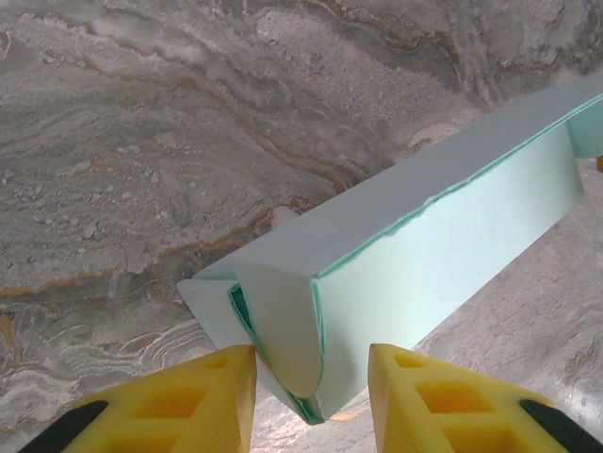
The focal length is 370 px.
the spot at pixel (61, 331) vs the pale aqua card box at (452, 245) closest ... The pale aqua card box at (452, 245)
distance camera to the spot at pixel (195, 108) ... 8 inches
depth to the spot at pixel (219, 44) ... 8 inches
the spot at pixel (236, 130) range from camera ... 8 inches
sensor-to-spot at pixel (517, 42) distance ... 13 inches
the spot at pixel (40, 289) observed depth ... 6 inches
